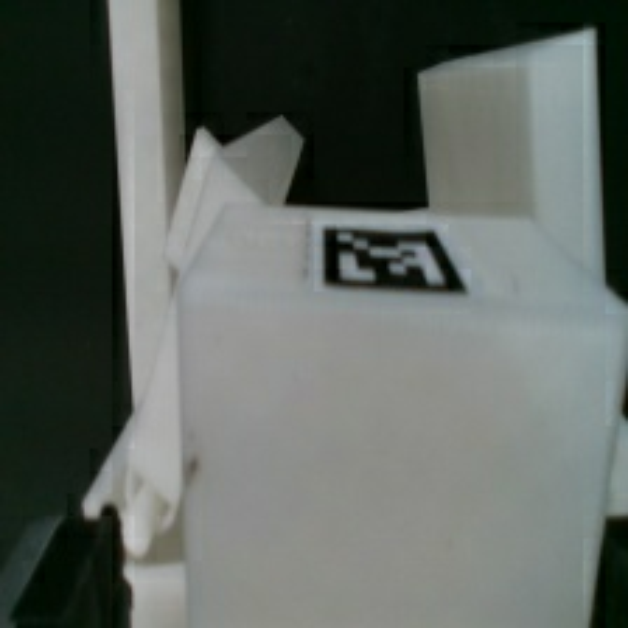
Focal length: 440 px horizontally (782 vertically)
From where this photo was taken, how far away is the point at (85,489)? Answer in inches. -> 9.9 inches
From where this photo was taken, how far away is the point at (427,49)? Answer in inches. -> 8.2 inches
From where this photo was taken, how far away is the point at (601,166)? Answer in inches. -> 8.4 inches
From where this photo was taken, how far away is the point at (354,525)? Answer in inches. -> 2.4 inches
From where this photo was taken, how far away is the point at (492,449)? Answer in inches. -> 2.3 inches
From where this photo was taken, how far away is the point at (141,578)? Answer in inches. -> 4.1 inches
